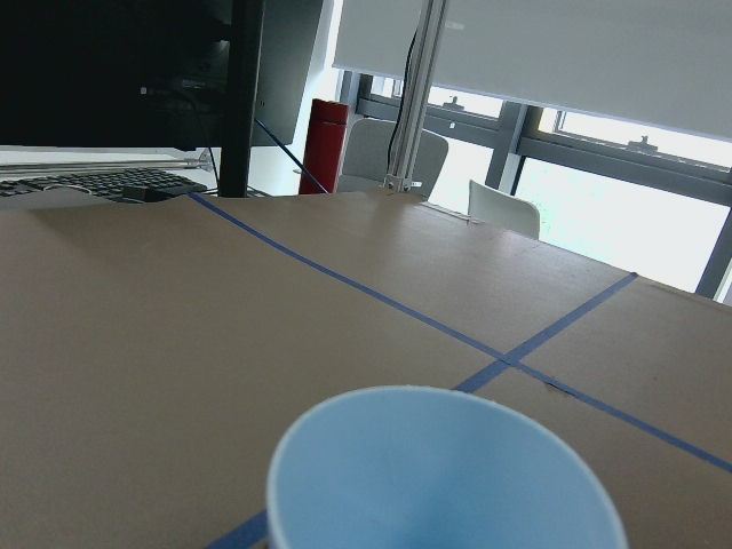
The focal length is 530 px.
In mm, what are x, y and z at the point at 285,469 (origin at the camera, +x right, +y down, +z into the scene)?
(-23, 56, 151)

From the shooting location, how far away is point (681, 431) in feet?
1.092

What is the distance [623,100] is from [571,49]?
0.822 ft

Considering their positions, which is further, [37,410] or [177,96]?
[177,96]

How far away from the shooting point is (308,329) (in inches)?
14.30

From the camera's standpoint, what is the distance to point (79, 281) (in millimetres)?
362

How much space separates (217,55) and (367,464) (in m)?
0.677

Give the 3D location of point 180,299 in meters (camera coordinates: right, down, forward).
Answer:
(-0.130, 0.019, 0.368)

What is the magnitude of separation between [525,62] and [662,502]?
6.194 ft

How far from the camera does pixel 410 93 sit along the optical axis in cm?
80.9

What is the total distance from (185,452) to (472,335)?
240 mm

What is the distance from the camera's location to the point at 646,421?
0.337 meters

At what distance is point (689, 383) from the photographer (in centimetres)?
40.1

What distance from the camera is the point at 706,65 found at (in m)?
1.614

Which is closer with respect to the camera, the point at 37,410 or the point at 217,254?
the point at 37,410

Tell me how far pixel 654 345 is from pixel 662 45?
1.591 m

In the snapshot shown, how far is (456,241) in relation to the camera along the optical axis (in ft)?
2.172

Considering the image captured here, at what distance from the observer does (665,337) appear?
0.485m

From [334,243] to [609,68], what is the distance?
1.600 metres

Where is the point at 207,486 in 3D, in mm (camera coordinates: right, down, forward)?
(-65, 88, 216)

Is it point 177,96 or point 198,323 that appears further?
point 177,96

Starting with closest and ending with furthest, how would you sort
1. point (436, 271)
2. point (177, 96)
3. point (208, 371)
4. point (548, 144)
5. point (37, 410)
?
point (37, 410) → point (208, 371) → point (436, 271) → point (177, 96) → point (548, 144)

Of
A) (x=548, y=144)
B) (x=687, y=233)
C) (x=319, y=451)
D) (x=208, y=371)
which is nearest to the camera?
(x=319, y=451)
